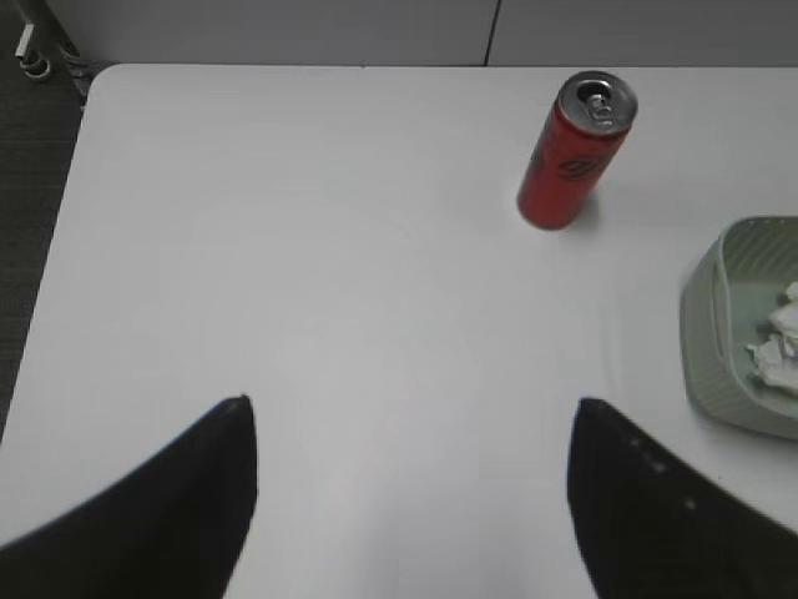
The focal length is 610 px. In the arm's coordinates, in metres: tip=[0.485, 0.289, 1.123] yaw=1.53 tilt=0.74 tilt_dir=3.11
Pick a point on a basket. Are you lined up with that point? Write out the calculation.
Basket: pixel (725, 311)
Spot straight below the gripper: (405, 505)
Gap right in the image ≈ 0.212 m
Gap up in the image ≈ 0.124 m
Image right, in the arm's axes = (cos(yaw), sin(yaw)) = (cos(1.53), sin(1.53)) = (0.041, 0.999)
Image up, in the arm's axes = (-sin(yaw), cos(yaw)) = (-0.999, 0.041)
Move = gap right × image right + gap up × image up = 0.212 × (0.041, 0.999) + 0.124 × (-0.999, 0.041) = (-0.115, 0.217) m
New position = tip + move = (0.485, 0.289) + (-0.115, 0.217) = (0.370, 0.506) m
Length of the move = √((-0.115)² + 0.217²) = 0.246 m
Lined up (within 0.02 m)? 0.246 ≥ 0.02, so no
